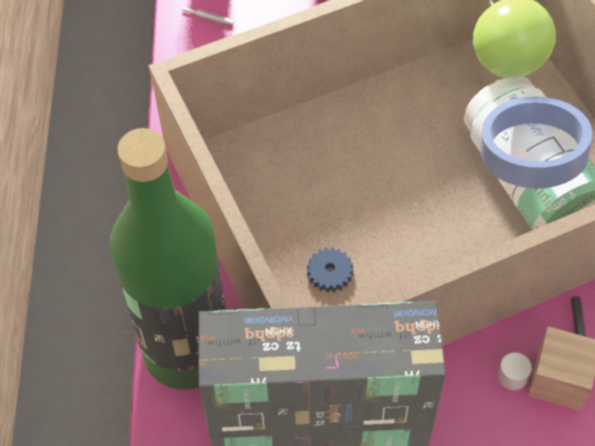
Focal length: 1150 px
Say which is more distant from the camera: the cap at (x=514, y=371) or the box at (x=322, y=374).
the cap
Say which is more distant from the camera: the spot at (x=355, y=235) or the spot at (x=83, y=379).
the spot at (x=83, y=379)
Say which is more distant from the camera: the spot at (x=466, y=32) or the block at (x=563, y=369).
the spot at (x=466, y=32)
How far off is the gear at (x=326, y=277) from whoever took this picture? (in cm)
101.0 cm
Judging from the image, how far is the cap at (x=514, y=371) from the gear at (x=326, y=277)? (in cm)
18.1 cm
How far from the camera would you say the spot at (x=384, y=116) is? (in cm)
111.3 cm
